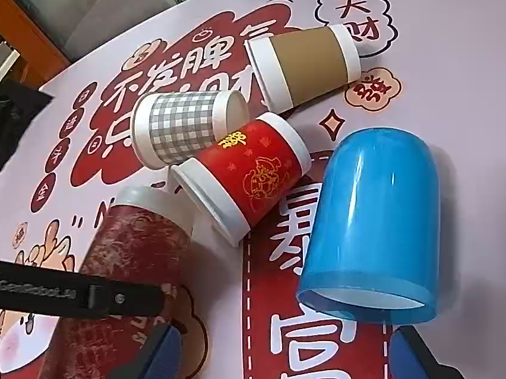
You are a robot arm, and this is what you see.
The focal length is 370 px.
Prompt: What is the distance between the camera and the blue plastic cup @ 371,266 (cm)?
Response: Roughly 16.2 centimeters

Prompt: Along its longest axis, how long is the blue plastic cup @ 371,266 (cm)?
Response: Roughly 11.5 centimeters

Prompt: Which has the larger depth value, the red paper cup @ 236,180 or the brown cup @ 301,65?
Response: The brown cup

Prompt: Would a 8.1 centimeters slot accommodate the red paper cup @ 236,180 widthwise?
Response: Yes

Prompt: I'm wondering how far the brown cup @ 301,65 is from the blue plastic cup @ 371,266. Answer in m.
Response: Roughly 0.184 meters

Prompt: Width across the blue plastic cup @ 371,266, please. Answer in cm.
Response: Roughly 6.6 centimeters

